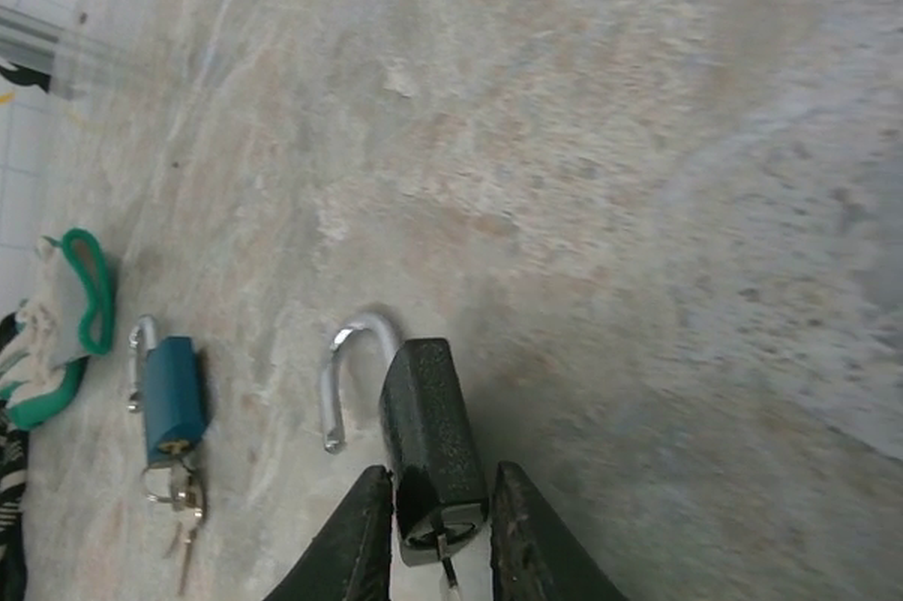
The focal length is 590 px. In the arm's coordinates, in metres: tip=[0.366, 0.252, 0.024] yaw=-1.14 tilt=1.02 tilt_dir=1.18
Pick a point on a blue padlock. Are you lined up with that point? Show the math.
Blue padlock: pixel (164, 379)
Going straight down, the gripper lands at: (441, 496)
Error right in the picture ≈ -0.138 m
Error up in the picture ≈ 0.025 m
Picture right, in the arm's axes = (cos(yaw), sin(yaw)) = (cos(-1.14), sin(-1.14)) = (0.418, -0.909)
Picture up, in the arm's axes = (-sin(yaw), cos(yaw)) = (0.909, 0.418)
Move = error right × picture right + error up × picture up = -0.138 × (0.418, -0.909) + 0.025 × (0.909, 0.418) = (-0.035, 0.136) m
Goal = tip + move = (0.366, 0.252) + (-0.035, 0.136) = (0.331, 0.388) m
Length of the move = √((-0.035)² + 0.136²) = 0.140 m
Lined up (within 0.02 m)? 0.140 ≥ 0.02, so no
